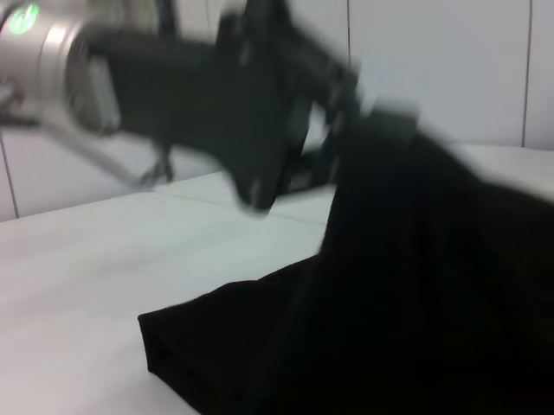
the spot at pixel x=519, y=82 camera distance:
102.7cm.
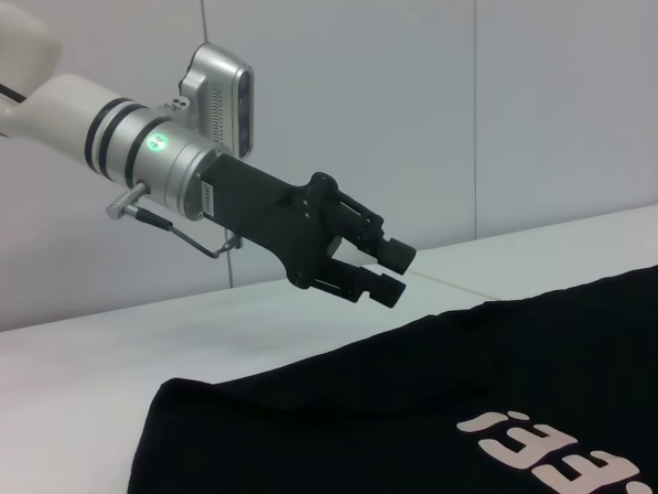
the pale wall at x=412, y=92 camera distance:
91.5cm.
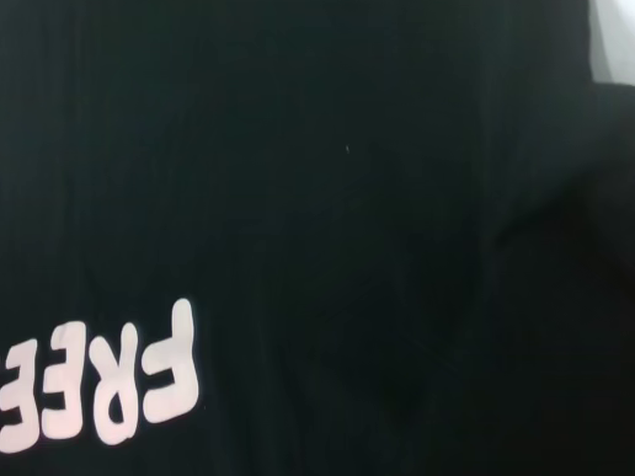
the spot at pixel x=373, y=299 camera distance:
25.3cm.
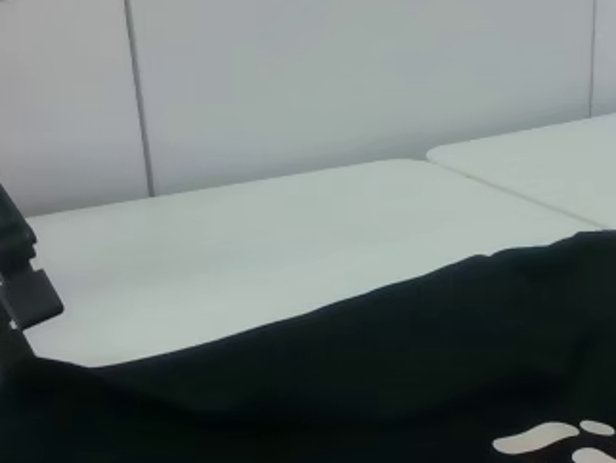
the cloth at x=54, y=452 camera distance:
45.7cm.
